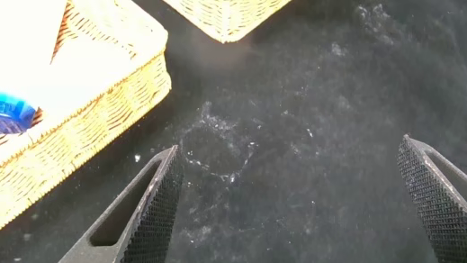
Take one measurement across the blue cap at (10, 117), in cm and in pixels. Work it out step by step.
Actual size ≈ 3.2 cm
Endpoints: (10, 95), (10, 132)
Size in the image = 132 − 95 = 37 px
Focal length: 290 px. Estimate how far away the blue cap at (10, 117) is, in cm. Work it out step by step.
Distance = focal length × actual size ÷ size in the image = 290 × 3.2 ÷ 37 = 25.1 cm
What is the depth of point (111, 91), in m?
0.24
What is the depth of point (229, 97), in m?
0.32
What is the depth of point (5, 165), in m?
0.20
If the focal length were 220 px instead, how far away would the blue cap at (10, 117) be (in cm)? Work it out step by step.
Distance = focal length × actual size ÷ size in the image = 220 × 3.2 ÷ 37 = 19.0 cm
